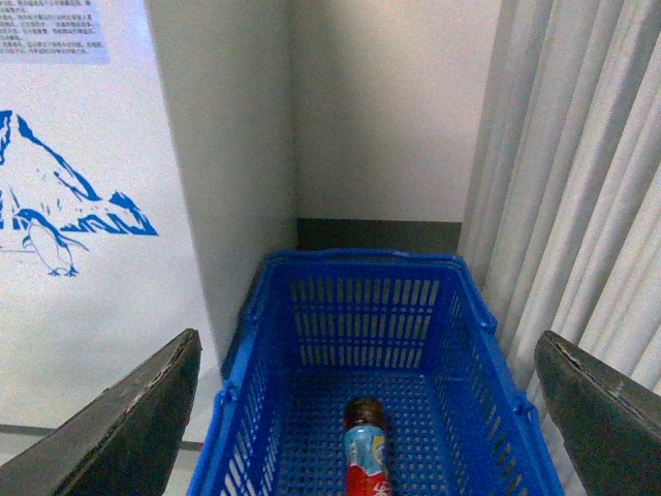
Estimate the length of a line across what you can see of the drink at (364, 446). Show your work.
True span: about 5.9 cm
Edge pixels: (345, 447), (384, 446)
Apparent span = sqrt((384 - 345)^2 + (447 - 446)^2) = 39 px
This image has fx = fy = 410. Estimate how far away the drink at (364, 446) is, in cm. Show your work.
Depth = focal length * true span / apparent span = 410 * 5.9 / 39 = 62.0 cm
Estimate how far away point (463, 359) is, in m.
0.590
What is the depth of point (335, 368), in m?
0.773
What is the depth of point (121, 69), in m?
0.316
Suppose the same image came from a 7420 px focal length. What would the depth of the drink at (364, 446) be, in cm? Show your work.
Depth = focal length * true span / apparent span = 7420 * 5.9 / 39 = 1122.5 cm
